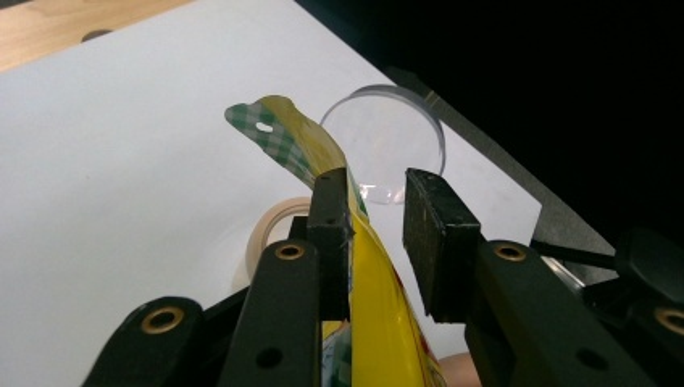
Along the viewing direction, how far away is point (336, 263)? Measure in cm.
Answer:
8
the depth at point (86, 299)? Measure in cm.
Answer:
25
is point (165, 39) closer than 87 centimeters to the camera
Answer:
yes
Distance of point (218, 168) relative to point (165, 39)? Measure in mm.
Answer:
168
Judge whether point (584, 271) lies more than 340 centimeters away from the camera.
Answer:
no
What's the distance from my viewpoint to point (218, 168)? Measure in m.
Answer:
0.33
